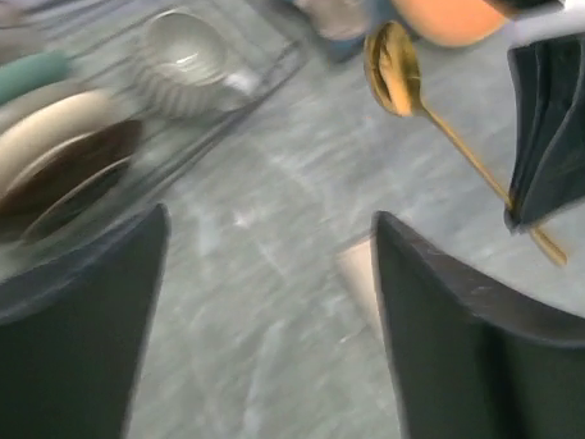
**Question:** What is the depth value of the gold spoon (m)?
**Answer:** 0.254 metres

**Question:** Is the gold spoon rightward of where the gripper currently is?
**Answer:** Yes

